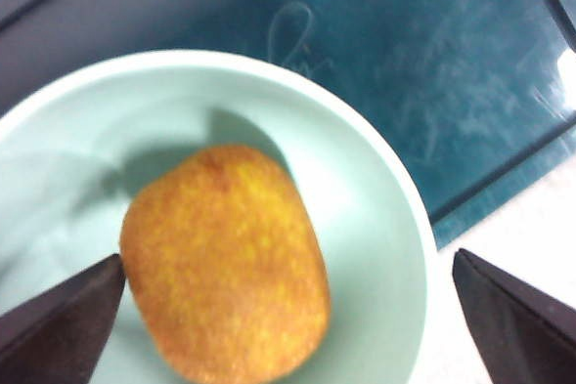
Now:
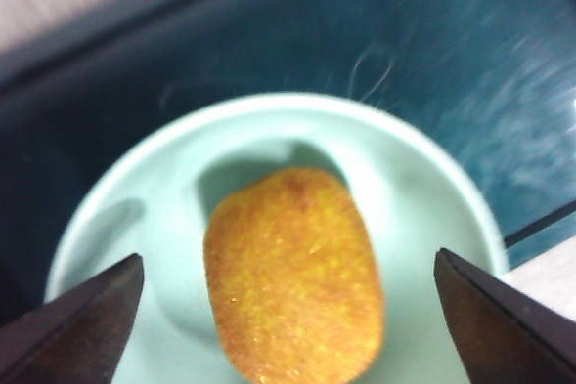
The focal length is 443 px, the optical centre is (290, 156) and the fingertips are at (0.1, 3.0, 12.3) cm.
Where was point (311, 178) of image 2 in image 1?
[230, 154]
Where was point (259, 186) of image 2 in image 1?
[174, 171]
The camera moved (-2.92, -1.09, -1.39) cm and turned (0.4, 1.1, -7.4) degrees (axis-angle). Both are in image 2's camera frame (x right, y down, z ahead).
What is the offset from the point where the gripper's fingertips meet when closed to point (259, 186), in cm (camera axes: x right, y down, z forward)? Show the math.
Same point in image 1: (174, 171)
Lens distortion: small
Corrected for the turn = (174, 171) rotated by (-0.4, -1.1, 7.4) degrees = (164, 158)
Shift in x = 164 - 259 = -95 px
Pixels from centre = 164 - 290 = -126 px
Depth = (focal length * move right - pixels from centre * move ahead) / shift = (443 * (-2.92) - (-126) * (-1.39)) / (-95) = (-1293.56 - 175.14) / (-95) = -1468.7 / (-95) = 15.5 cm
Right of the camera = (x - centre x) * depth / focal length = (259 - 290) * 15.5 / 443 = -1.1 cm
Down from the camera = (y - centre y) * depth / focal length = (186 - 156) * 15.5 / 443 = 1.0 cm
From the fingertips = (right, down, depth) - fingertips = (-1.1, 1.0, 15.5) - (0.1, 3.0, 12.3) = (-1.2, -2.0, 3.2) cm
If I closed now, would that point be between the fingertips? no
